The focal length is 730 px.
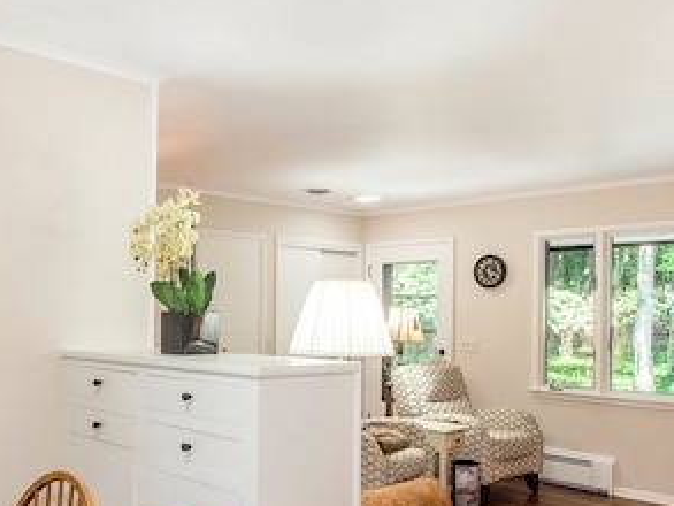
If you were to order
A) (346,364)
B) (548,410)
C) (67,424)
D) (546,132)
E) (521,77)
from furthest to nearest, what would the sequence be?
(548,410) → (546,132) → (521,77) → (67,424) → (346,364)

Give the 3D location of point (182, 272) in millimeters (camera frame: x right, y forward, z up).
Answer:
(-586, 2701, -73)

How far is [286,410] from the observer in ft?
6.86

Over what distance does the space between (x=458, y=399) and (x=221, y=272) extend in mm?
2322

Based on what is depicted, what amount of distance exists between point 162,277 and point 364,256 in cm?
495

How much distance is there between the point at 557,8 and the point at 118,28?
1552 mm

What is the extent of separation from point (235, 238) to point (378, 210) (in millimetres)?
1772

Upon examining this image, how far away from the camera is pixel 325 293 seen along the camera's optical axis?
2.86 metres

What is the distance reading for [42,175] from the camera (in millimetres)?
2780

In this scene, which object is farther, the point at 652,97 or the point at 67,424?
the point at 652,97

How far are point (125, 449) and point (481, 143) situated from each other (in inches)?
124

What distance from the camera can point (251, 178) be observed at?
571 centimetres

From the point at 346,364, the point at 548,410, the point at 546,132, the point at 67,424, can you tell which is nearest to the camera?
the point at 346,364

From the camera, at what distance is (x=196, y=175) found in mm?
5581

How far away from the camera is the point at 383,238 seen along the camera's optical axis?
7.60m

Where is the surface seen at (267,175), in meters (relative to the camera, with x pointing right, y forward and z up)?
(-0.55, 5.62, 0.58)

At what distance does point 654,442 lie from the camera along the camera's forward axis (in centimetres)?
594

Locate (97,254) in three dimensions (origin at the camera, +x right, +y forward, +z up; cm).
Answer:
(-101, 295, 0)

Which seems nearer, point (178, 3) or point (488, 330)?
point (178, 3)

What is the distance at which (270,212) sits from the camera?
6.73 metres

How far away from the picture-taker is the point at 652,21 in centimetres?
298

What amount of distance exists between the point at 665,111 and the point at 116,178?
2.84 m

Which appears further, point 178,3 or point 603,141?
point 603,141
